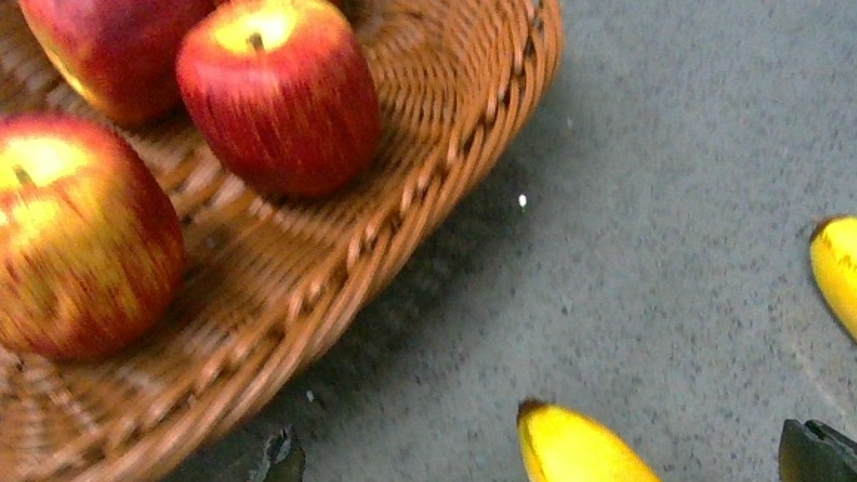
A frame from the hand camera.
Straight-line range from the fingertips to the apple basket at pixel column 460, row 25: 0.233 meters.
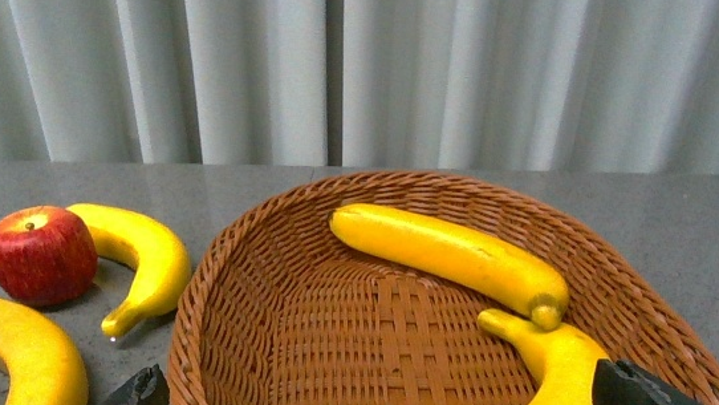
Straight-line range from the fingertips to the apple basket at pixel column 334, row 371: 0.218 meters.
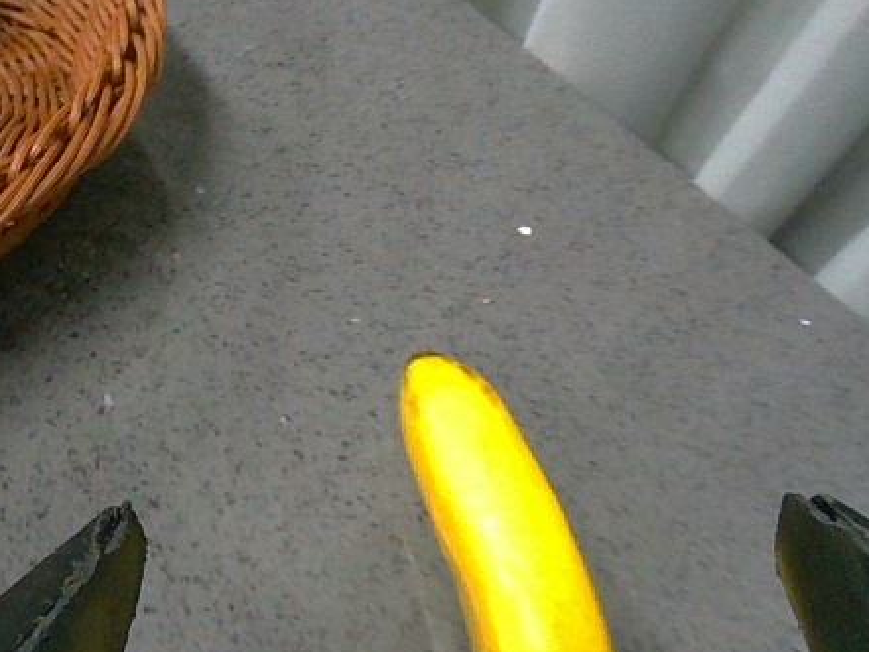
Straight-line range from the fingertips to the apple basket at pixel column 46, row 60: 0.304 meters.
